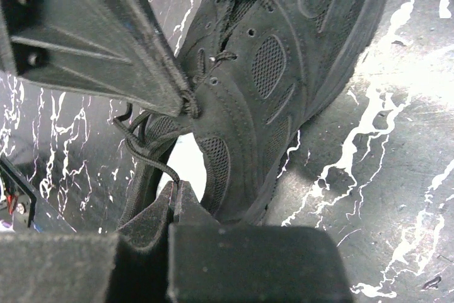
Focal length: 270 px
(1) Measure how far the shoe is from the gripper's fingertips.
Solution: The shoe is 3.4 inches away.
